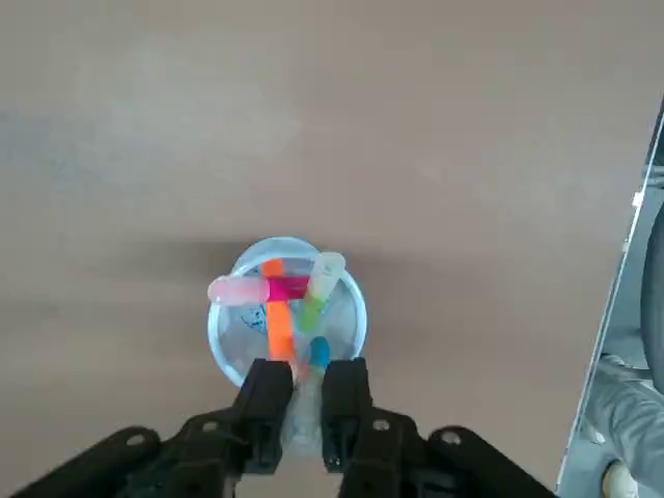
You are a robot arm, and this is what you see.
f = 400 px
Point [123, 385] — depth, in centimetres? 31.0 cm
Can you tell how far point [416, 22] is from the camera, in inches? 12.2 in
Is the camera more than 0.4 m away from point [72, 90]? No
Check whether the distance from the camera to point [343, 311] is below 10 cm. No
